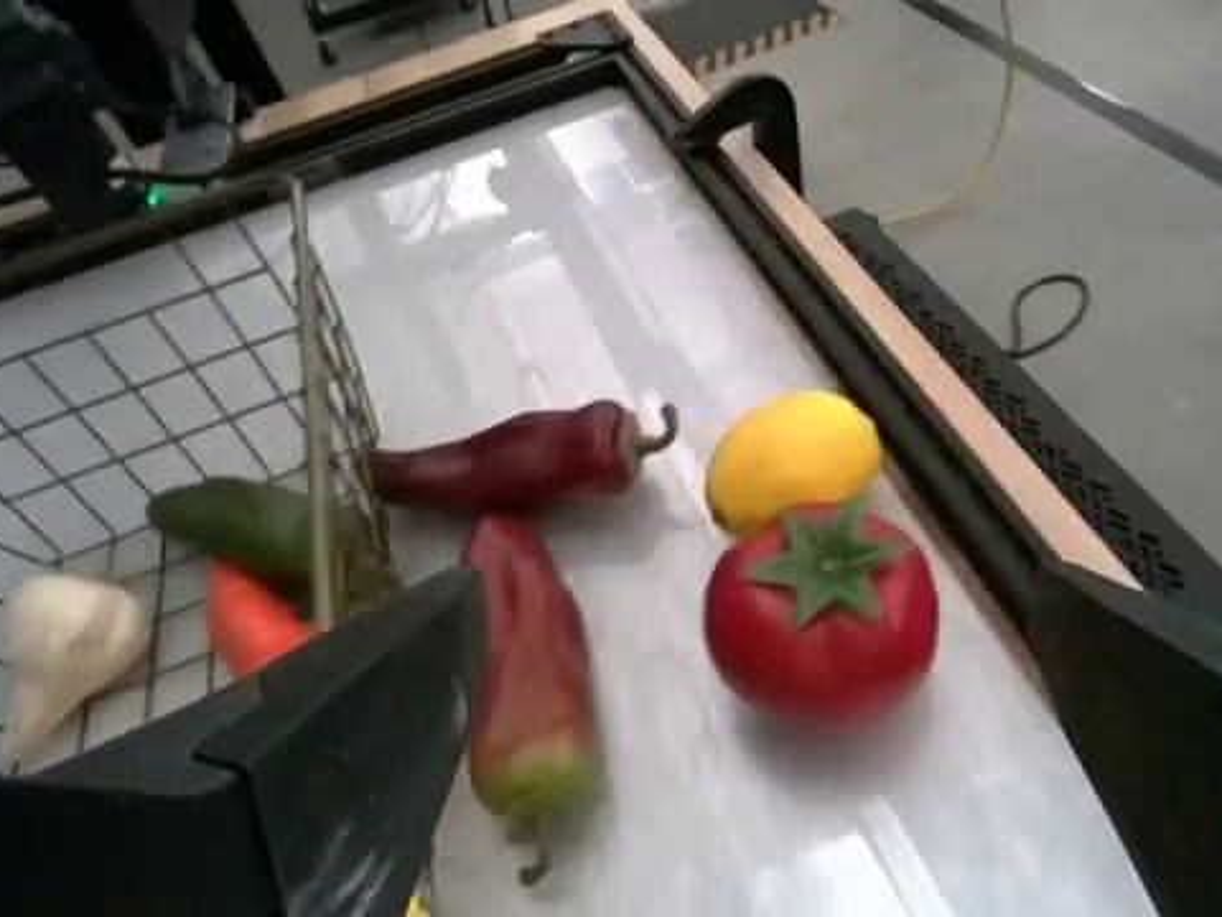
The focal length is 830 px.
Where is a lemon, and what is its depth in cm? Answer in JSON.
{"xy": [795, 457], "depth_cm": 28.3}
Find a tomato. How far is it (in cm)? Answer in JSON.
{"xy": [818, 599], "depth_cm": 22.6}
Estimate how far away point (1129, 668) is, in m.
0.09
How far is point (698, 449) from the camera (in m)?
0.35
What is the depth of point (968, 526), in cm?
28.8
